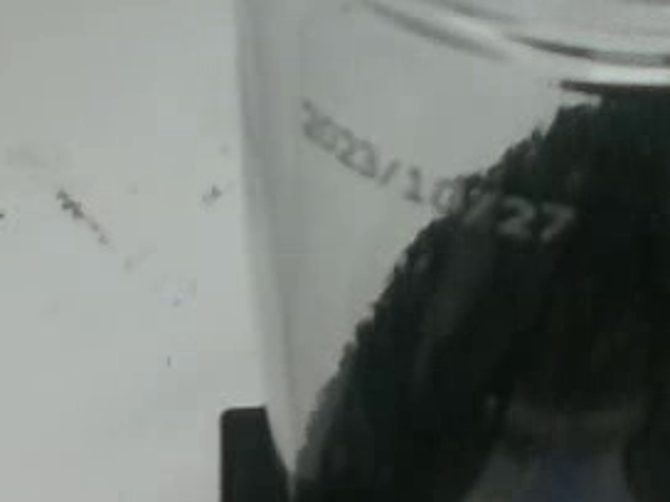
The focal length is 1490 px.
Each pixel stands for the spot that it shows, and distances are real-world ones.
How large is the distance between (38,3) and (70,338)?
17.7 cm

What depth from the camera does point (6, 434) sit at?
488 millimetres

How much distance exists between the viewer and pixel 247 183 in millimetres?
502

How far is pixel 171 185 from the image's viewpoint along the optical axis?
1.704 ft

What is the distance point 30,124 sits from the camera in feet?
1.88

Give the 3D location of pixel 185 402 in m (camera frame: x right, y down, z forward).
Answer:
(-0.047, 0.048, 0.464)

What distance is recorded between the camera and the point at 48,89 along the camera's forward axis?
0.58m

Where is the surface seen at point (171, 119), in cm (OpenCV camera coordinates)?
(-6.0, -4.8, 53.8)

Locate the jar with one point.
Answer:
(607,116)

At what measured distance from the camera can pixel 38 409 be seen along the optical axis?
0.49 m

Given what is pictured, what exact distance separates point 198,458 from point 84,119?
0.545 ft

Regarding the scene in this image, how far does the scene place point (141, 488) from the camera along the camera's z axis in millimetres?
453

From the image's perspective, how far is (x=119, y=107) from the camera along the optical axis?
554mm
